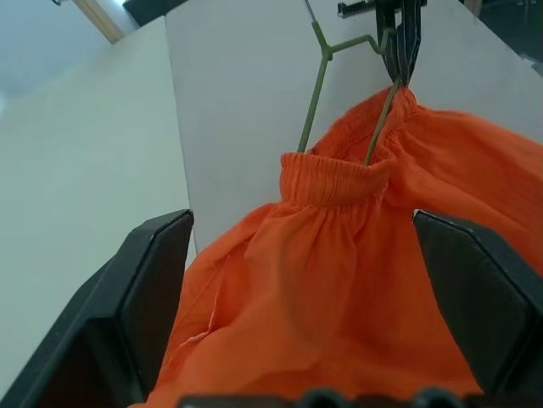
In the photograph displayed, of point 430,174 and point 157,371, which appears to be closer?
point 157,371

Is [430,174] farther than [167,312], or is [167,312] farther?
[430,174]

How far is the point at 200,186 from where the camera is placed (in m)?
0.412

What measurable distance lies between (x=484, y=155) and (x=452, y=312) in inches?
8.26

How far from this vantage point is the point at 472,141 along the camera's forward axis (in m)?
0.253

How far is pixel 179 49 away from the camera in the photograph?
0.563 meters

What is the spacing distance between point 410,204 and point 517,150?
0.088 meters

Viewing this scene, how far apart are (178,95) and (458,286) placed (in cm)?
50.3

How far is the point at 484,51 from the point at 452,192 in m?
0.204

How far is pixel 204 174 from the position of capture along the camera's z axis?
41.8 centimetres

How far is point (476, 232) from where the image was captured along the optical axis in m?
0.078

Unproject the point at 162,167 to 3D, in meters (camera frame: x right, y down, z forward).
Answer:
(-0.146, -0.051, 0.454)

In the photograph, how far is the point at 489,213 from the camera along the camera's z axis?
223 mm

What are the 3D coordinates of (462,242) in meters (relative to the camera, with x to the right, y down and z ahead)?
(0.046, 0.009, 0.079)

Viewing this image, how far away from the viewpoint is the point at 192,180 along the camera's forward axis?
1.384 ft

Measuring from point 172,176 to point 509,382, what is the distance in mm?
420

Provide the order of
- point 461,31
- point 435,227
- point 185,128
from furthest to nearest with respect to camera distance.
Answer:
point 185,128 → point 461,31 → point 435,227

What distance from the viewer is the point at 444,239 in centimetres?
8.8

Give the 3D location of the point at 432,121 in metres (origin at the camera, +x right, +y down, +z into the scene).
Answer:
(0.133, -0.069, 0.271)

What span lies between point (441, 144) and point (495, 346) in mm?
226

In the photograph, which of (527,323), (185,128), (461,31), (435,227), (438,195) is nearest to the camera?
(527,323)

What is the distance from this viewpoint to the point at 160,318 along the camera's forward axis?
76mm

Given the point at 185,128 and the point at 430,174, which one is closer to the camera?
the point at 430,174
